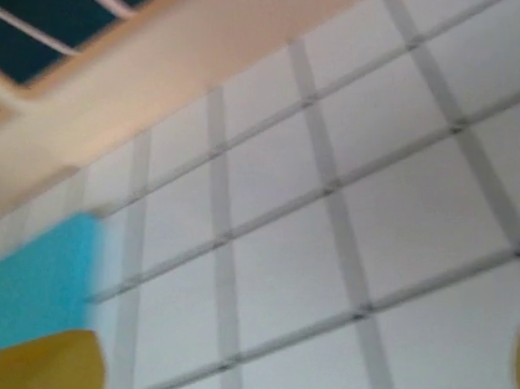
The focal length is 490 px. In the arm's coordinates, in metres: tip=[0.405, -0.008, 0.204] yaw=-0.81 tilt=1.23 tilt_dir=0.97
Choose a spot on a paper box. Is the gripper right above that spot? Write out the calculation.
Paper box: at (24, 292)
Spot straight below the gripper: below the image
Offset right in the image ~ -0.383 m
Offset up in the image ~ 0.177 m
Image right, in the arm's axes = (cos(yaw), sin(yaw)) = (cos(-0.81), sin(-0.81)) = (0.689, -0.724)
Image up, in the arm's axes = (-sin(yaw), cos(yaw)) = (0.724, 0.689)
Move = offset right * image right + offset up * image up = -0.383 * (0.689, -0.724) + 0.177 * (0.724, 0.689) = (-0.136, 0.399) m
Target = tip + move = (0.405, -0.008) + (-0.136, 0.399) = (0.269, 0.391) m
Distance to move = sqrt((-0.136)**2 + 0.399**2) = 0.422 m
Lined up (within 0.02 m)? 0.422 >= 0.02, so no
